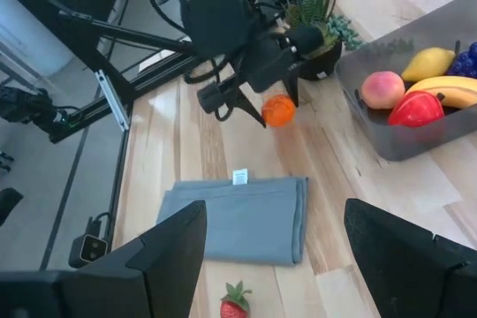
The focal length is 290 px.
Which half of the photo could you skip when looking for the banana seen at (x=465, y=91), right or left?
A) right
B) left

B) left

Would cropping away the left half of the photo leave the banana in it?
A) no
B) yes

B) yes

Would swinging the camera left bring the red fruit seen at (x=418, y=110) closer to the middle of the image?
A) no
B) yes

A) no

